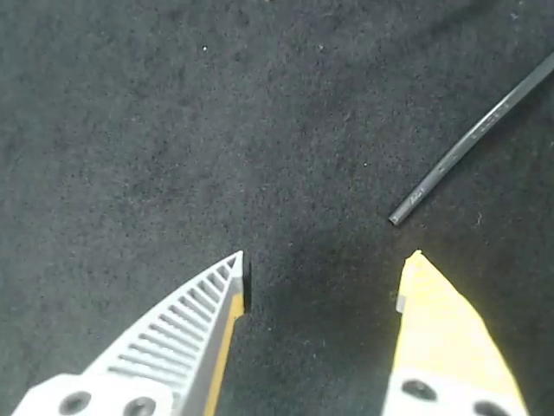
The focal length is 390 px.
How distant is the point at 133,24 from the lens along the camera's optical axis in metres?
0.156

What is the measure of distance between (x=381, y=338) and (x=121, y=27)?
0.156 m

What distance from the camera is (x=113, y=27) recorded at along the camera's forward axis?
157mm

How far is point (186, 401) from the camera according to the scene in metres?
0.074

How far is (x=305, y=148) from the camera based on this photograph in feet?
0.492

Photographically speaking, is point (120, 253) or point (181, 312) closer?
point (181, 312)

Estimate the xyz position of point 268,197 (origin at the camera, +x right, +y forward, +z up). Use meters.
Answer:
(0.000, 0.151, 0.002)

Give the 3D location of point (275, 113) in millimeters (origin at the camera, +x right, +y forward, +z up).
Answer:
(3, 151, 35)

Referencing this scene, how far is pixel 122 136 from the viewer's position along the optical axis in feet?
0.513

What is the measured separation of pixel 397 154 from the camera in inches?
5.80

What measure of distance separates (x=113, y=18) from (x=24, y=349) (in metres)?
0.137

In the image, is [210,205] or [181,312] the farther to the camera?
[210,205]

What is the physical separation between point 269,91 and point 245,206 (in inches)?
1.78

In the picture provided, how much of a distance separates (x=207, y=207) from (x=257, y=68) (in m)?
0.057

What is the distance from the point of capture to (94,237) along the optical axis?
15.7 cm

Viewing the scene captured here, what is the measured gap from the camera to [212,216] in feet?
0.500

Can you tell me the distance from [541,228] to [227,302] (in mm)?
118

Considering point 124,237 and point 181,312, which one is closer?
point 181,312

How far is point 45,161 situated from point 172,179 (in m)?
0.053

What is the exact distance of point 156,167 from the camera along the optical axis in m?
0.155

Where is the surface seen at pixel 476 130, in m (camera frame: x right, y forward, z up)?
(0.077, 0.145, 0.027)
